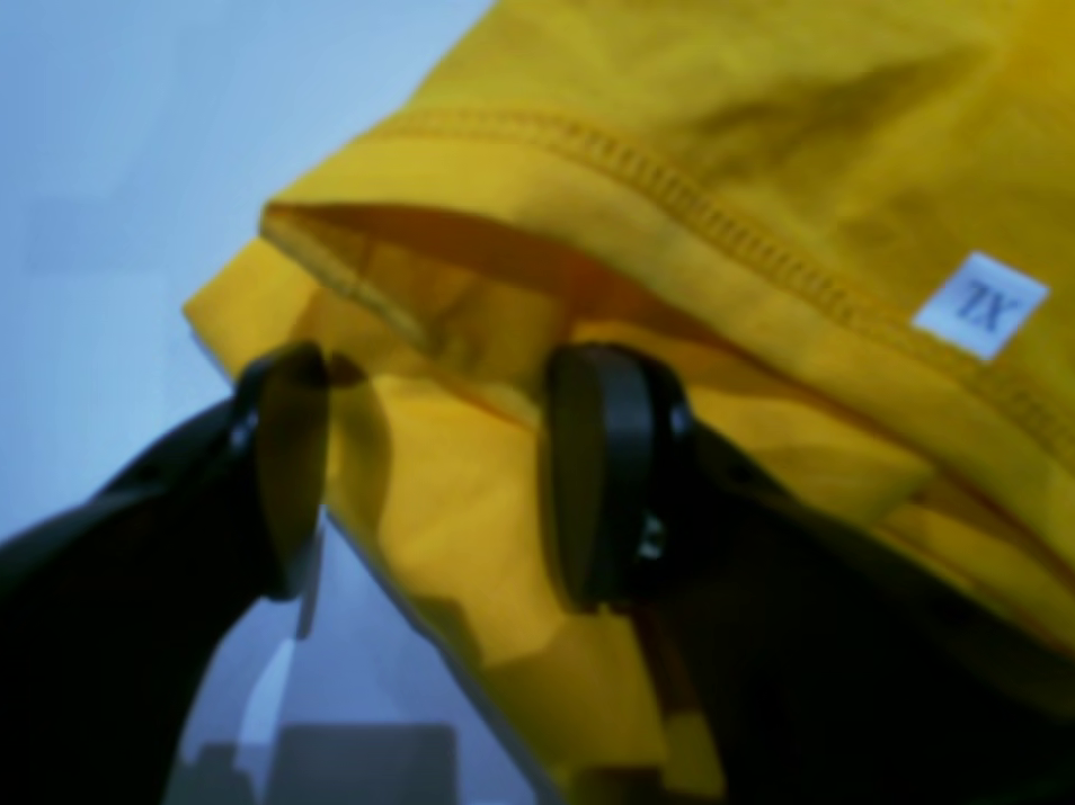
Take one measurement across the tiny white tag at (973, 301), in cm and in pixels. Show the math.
Real size ≈ 1.5 cm
Edge pixels: (949, 281), (1013, 335)
Size in pixels = sqrt((1013 - 949)^2 + (335 - 281)^2) = 84 px
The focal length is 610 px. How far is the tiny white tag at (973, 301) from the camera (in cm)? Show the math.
Distance from the camera = focal length * real size / size in pixels = 610 * 1.5 / 84 = 10.9 cm
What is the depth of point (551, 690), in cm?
10.5
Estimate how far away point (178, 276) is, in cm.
13.2
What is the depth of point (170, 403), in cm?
13.0
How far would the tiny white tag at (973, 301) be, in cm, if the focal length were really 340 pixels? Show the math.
Distance from the camera = focal length * real size / size in pixels = 340 * 1.5 / 84 = 6.1 cm
